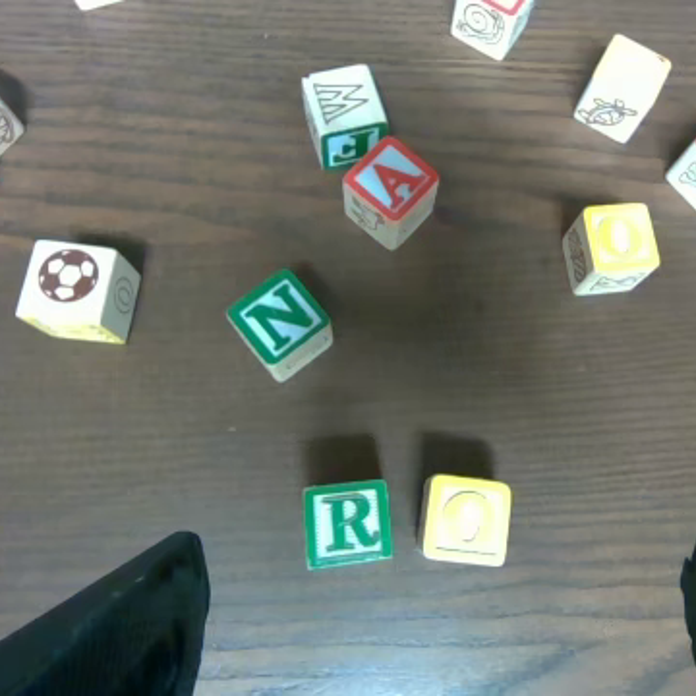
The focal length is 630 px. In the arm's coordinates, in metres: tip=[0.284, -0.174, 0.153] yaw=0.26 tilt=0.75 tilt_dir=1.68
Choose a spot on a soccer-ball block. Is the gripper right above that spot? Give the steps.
Soccer-ball block: pixel (82, 281)
Where the gripper would land: (385, 548)
Offset right in the picture ~ -0.116 m
Offset up in the picture ~ 0.093 m
Picture right, in the arm's axes = (cos(yaw), sin(yaw)) = (cos(0.26), sin(0.26)) = (0.966, 0.257)
Picture up, in the arm's axes = (-sin(yaw), cos(yaw)) = (-0.257, 0.966)
Move = offset right * picture right + offset up * picture up = -0.116 * (0.966, 0.257) + 0.093 * (-0.257, 0.966) = (-0.136, 0.060) m
New position = tip + move = (0.284, -0.174) + (-0.136, 0.060) = (0.148, -0.114) m
Length of the move = sqrt((-0.136)**2 + 0.060**2) = 0.149 m
Lined up (within 0.02 m)? 0.149 >= 0.02, so no
